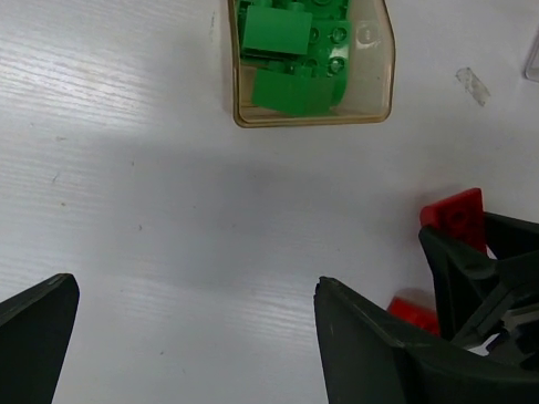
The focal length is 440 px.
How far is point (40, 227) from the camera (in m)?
0.28
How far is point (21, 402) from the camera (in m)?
0.11
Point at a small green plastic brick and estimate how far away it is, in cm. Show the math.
Pixel: (276, 30)
Edge pixels: (244, 24), (309, 33)
Apparent span = sqrt((309 - 244)^2 + (33 - 24)^2) = 66 px
Real span ≈ 3.1 cm
Depth = focal length * real span / apparent span = 440 * 3.1 / 66 = 20.7 cm
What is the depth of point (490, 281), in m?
0.19
